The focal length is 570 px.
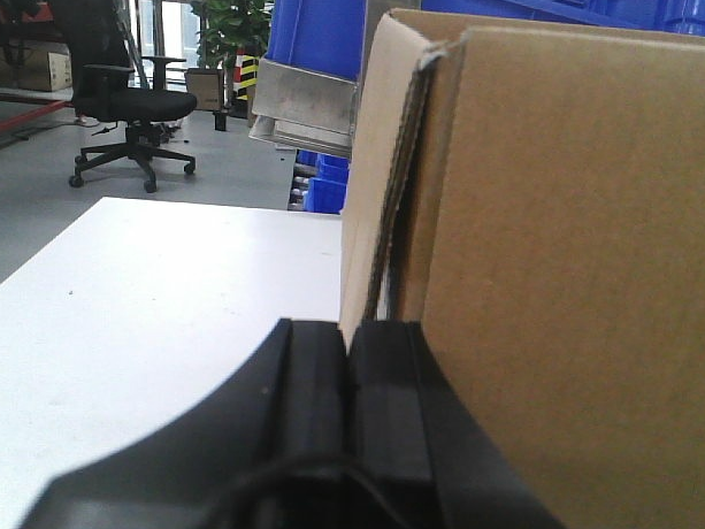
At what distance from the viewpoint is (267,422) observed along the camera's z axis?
76 millimetres

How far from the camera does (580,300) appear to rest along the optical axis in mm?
111

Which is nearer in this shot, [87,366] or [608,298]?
[608,298]

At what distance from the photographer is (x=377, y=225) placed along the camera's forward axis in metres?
0.128

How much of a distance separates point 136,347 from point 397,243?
40.1 centimetres

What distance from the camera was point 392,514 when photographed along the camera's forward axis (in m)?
0.068

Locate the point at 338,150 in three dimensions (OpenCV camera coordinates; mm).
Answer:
(-19, -161, 787)

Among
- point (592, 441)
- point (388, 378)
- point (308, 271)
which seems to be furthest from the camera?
point (308, 271)

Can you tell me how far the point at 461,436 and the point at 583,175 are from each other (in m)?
0.055

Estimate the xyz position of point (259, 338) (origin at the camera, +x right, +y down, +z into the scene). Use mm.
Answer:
(-81, 65, 497)

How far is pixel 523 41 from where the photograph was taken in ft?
0.320

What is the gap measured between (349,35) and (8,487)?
61.5 cm

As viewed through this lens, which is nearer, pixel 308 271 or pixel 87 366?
pixel 87 366

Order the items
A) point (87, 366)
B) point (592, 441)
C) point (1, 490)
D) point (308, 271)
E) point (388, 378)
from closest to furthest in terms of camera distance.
point (388, 378) < point (592, 441) < point (1, 490) < point (87, 366) < point (308, 271)

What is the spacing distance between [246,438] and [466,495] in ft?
0.088

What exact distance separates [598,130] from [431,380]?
0.175 feet

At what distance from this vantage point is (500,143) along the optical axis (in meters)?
0.103

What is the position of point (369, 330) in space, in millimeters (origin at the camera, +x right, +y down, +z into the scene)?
(3, 12, 105)

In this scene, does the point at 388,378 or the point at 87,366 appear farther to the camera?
the point at 87,366

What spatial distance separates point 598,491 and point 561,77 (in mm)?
86

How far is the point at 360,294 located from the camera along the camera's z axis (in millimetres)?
147

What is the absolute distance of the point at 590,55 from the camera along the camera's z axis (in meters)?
0.098

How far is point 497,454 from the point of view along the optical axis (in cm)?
7.4
